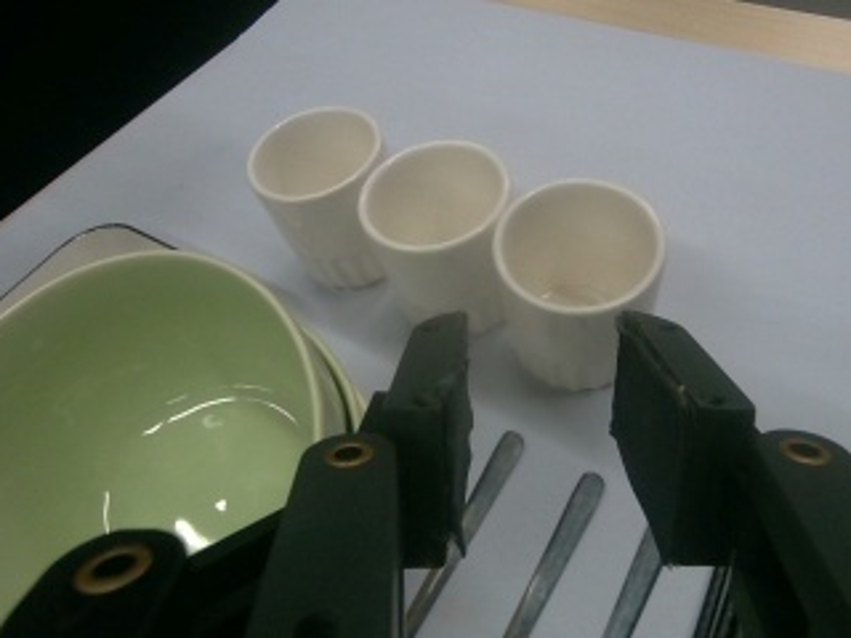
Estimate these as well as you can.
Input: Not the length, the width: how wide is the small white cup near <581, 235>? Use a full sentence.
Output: The real width of the small white cup near <581, 235> is roughly 53 mm.
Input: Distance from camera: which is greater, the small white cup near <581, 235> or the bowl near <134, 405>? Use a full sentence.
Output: Of the small white cup near <581, 235> and the bowl near <134, 405>, the more distant from the viewpoint is the small white cup.
